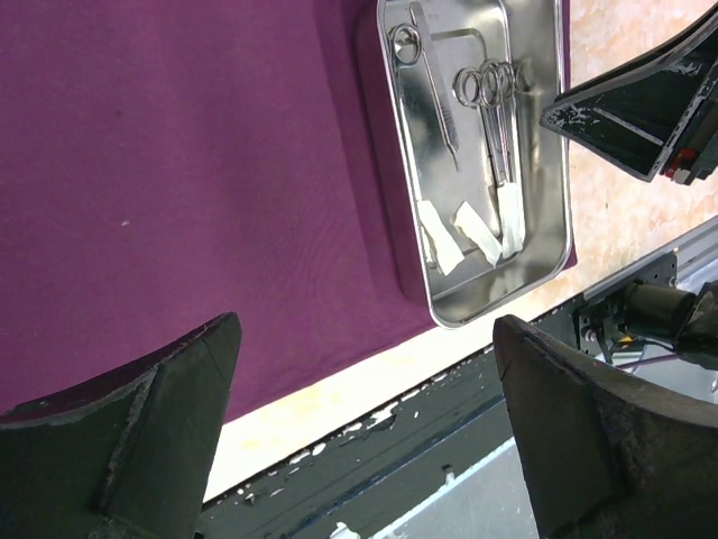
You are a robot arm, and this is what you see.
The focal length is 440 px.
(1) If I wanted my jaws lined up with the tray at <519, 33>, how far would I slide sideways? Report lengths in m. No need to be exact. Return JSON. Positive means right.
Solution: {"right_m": 0.12}
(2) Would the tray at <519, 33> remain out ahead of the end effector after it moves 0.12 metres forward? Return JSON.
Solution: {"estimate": true}
